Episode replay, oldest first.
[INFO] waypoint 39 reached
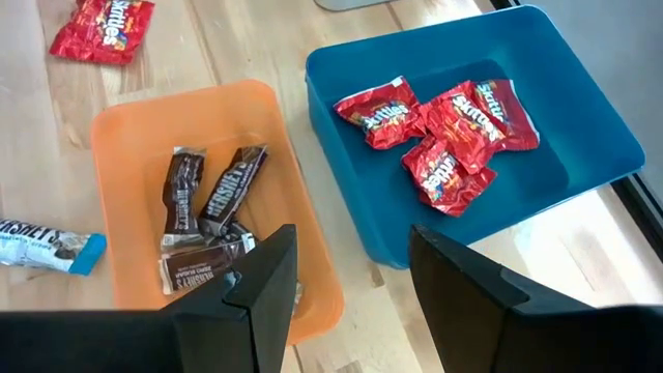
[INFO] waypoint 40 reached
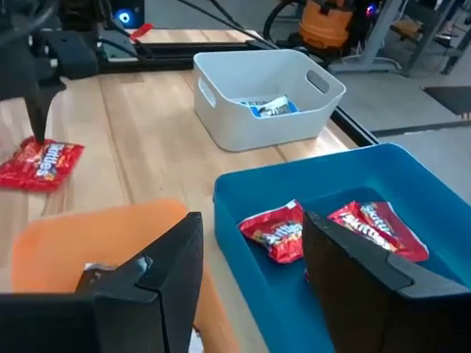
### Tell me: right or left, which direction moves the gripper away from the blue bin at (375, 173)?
left

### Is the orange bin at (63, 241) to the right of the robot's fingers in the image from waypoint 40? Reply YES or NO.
NO

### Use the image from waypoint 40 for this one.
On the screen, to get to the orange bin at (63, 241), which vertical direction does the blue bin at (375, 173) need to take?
down

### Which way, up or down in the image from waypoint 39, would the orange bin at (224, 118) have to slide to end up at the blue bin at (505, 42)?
up

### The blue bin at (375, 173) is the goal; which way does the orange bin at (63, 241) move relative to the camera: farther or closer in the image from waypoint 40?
farther

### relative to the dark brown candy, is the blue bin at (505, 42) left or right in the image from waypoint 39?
right

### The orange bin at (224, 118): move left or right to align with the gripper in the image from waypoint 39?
right

